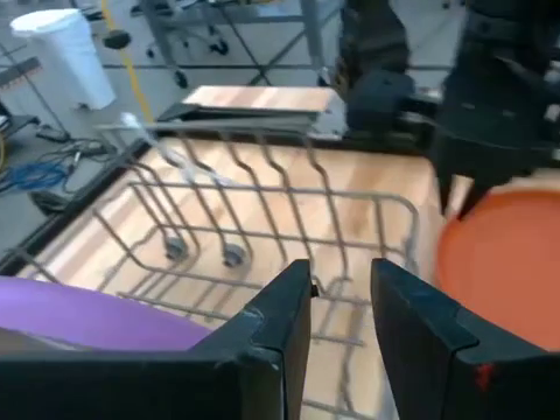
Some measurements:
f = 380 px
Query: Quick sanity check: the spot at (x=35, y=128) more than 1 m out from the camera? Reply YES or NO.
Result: YES.
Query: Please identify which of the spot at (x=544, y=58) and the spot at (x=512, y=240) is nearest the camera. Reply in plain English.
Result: The spot at (x=544, y=58) is nearer the lens.
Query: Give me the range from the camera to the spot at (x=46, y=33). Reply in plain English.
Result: Approximately 2.57 m.
